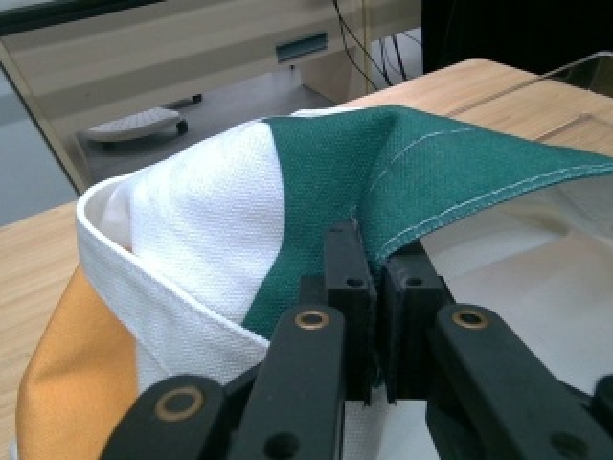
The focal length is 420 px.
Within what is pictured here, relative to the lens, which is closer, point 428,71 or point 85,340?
point 85,340

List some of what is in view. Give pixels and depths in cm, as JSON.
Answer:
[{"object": "bag", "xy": [194, 209], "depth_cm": 14.7}]

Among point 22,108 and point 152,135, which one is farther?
point 152,135

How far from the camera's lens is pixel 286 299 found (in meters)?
0.131

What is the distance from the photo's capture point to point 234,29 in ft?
4.611

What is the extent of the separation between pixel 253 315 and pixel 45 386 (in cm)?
9.7

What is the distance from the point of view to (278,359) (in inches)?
2.46

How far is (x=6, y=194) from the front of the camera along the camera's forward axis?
4.275 feet

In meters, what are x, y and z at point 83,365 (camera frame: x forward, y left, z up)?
(0.170, 0.090, -0.054)

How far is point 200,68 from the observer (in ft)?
4.676

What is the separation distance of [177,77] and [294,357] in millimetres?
1507

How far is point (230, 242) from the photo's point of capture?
0.142m

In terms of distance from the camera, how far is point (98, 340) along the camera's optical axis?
175 millimetres

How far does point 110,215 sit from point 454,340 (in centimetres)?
14.9

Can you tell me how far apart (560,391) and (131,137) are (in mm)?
1984

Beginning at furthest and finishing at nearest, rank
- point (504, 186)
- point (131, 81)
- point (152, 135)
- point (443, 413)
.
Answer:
point (152, 135) > point (131, 81) > point (504, 186) > point (443, 413)

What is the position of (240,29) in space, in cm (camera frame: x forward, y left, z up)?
(141.4, 22.3, 67.8)

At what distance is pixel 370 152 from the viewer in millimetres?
151
